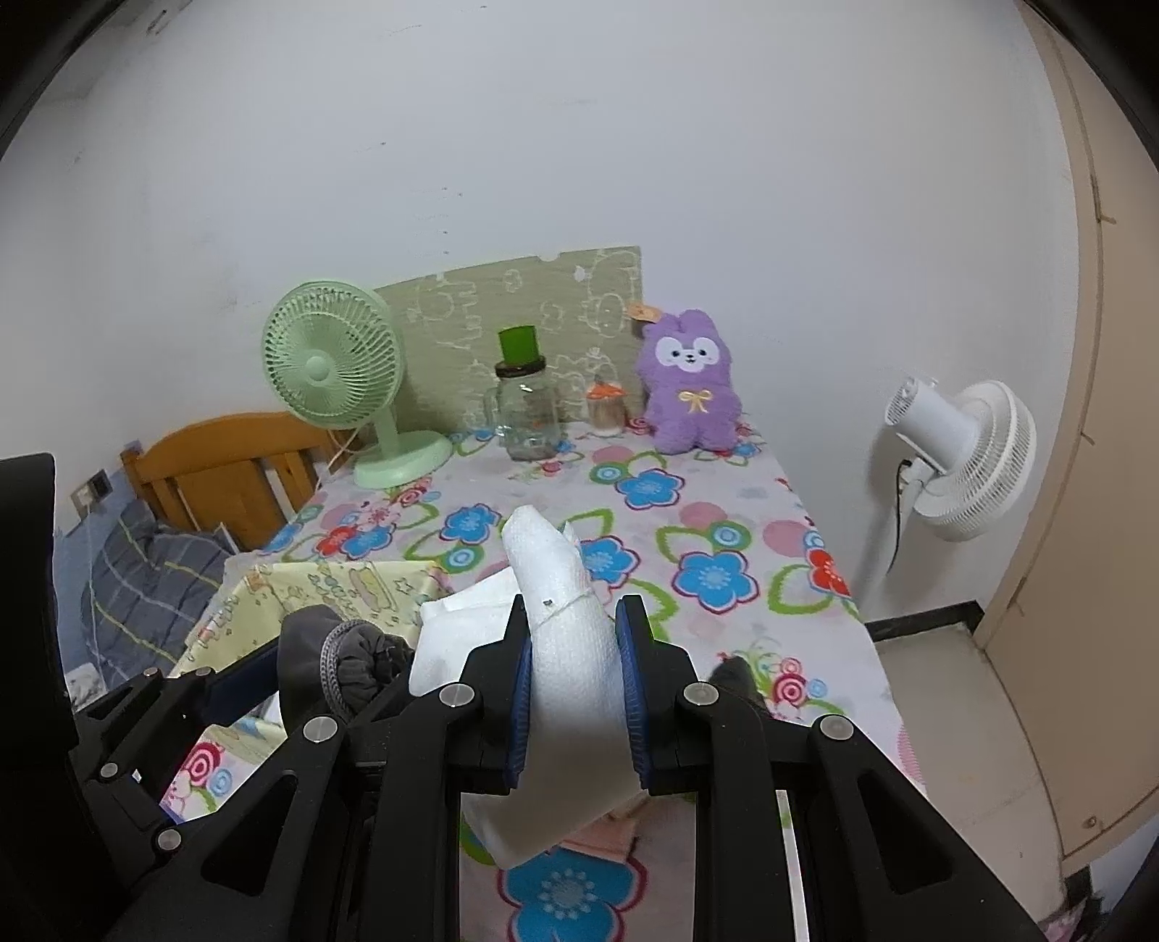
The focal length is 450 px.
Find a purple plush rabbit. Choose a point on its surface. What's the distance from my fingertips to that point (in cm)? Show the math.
Where the fingertips would meet: at (579, 619), depth ~ 12.9 cm
Purple plush rabbit: at (692, 385), depth ~ 58.7 cm
Ahead = object depth - fingertip depth = 58.7 - 12.9 = 45.8 cm
Right of the fingertips ~ 16.0 cm
Down from the fingertips ~ -18.9 cm
Total distance = sqrt(ahead**2 + right**2 + down**2) = sqrt(45.8**2 + 16.0**2 + (-18.9)**2) = 52.1 cm
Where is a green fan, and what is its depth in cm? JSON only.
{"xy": [334, 363], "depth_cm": 49.4}
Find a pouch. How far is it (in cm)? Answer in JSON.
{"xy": [341, 653], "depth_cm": 12.8}
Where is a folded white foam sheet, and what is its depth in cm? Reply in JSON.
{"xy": [566, 653], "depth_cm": 9.5}
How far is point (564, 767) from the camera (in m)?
0.095
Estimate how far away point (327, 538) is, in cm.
53.9
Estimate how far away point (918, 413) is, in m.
0.522
